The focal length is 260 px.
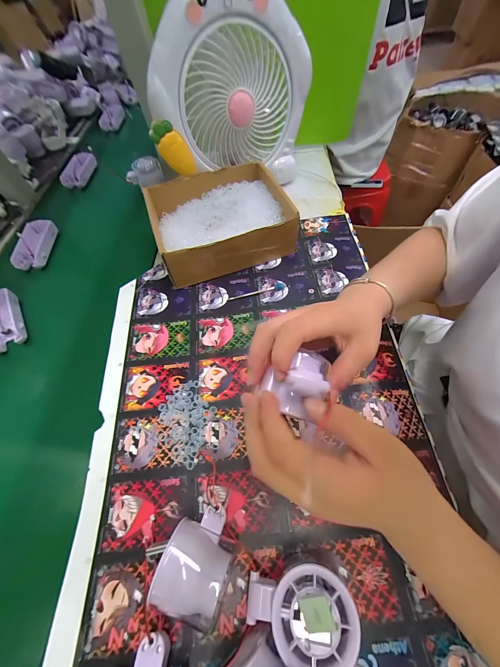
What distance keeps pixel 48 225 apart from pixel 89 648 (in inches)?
23.43

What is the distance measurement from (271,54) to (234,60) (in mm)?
82

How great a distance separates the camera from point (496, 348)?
21.2cm

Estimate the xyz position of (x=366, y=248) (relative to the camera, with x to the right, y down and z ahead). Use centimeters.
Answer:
(41.4, -30.0, 91.8)

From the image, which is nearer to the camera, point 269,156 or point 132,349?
point 132,349

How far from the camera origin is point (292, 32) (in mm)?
387

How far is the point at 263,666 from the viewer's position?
0.580 feet

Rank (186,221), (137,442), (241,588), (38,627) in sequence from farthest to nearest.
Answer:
1. (38,627)
2. (186,221)
3. (137,442)
4. (241,588)

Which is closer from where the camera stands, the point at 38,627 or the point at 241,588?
the point at 241,588

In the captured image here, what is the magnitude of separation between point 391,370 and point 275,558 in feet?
0.788

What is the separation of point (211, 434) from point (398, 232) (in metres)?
0.920

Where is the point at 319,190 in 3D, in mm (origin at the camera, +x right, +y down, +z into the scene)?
(139, -284, 514)

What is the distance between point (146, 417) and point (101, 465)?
65 mm

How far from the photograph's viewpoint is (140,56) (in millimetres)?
377

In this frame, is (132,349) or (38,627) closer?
(132,349)

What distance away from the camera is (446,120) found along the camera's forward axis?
119.8 centimetres

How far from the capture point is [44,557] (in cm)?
113.4

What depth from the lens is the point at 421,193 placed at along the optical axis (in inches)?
50.69

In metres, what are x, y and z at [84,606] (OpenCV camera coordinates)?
(-0.145, 0.239, 0.227)

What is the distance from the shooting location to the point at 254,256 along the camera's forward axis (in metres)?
0.406

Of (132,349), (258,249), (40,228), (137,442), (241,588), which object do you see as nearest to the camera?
(241,588)

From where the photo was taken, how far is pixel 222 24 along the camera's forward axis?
1.115ft

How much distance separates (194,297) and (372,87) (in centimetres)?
79.4
